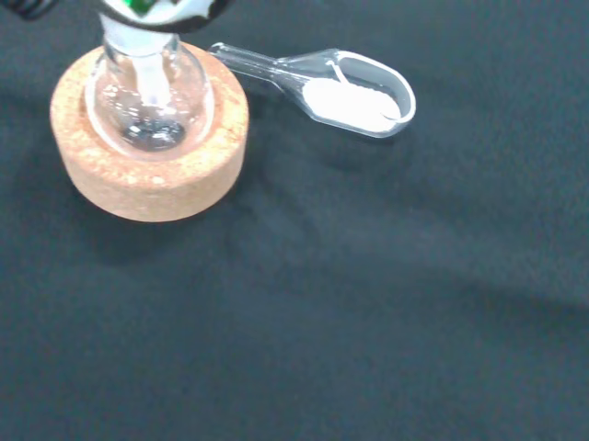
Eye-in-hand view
Q: Need to know the nearer one: the spot at (463, 244) or the spot at (156, 378).
A. the spot at (156, 378) B. the spot at (463, 244)
A: A
Q: Not the pixel distance, the real one: how far is the spot at (5, 152) from the spot at (251, 303)?
A. 58.5 centimeters B. 12.4 centimeters C. 5.7 centimeters D. 26.9 centimeters
A: B
Q: Camera distance of the spot at (192, 194)?
A. 108.2 centimeters B. 38.4 centimeters C. 22.9 centimeters D. 64.4 centimeters
A: C
Q: If I'm looking through this camera, how far away is the spot at (5, 152)?
A. 12.7 centimeters B. 24.2 centimeters C. 46.0 centimeters D. 87.4 centimeters
A: B
Q: What is the depth value of the spot at (507, 404)?
A. 40.0 centimeters B. 70.1 centimeters C. 22.9 centimeters
A: C
Q: Quick one: depth of the spot at (66, 397)?
A. 7.2 centimeters B. 20.0 centimeters C. 12.0 centimeters
A: B
Q: Camera-to-spot at (251, 303) range?
A. 75.2 centimeters B. 41.5 centimeters C. 22.9 centimeters
A: C
